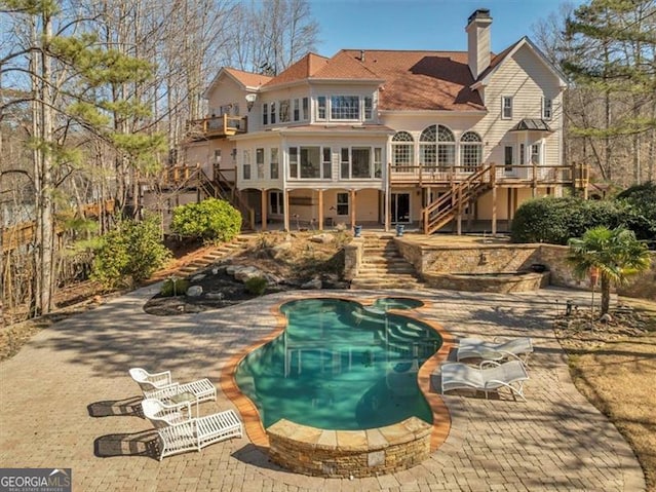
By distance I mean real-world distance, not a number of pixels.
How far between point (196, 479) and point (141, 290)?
13116mm

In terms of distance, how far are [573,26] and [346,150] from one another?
10.9 m

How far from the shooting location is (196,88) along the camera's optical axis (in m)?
29.0

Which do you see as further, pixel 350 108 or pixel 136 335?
pixel 350 108

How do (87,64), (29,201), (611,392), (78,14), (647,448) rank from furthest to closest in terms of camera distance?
1. (29,201)
2. (78,14)
3. (87,64)
4. (611,392)
5. (647,448)

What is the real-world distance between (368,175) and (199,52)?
13578mm

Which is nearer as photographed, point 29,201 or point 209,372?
point 209,372

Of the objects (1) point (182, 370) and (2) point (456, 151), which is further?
(2) point (456, 151)

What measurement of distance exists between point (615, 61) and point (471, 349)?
39.5 feet

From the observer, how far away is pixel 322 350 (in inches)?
459

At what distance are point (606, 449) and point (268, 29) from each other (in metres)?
42.7

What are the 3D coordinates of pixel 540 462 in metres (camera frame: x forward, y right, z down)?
(6.17, 2.76, 2.81)

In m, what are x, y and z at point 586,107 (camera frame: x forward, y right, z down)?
(42.28, 23.04, -12.35)

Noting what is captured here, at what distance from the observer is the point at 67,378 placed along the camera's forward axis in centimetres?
922

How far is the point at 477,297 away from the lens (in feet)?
52.1

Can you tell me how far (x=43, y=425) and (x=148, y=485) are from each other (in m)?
2.65

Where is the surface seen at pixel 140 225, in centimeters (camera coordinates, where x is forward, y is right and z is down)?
(1951, -771, -84)

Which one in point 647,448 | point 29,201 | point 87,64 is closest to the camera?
point 647,448

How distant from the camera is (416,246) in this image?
1826 cm

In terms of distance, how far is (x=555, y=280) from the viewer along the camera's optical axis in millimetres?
17381

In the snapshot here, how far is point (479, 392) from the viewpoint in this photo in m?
8.43

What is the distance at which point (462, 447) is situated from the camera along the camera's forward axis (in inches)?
258

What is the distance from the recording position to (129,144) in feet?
37.9
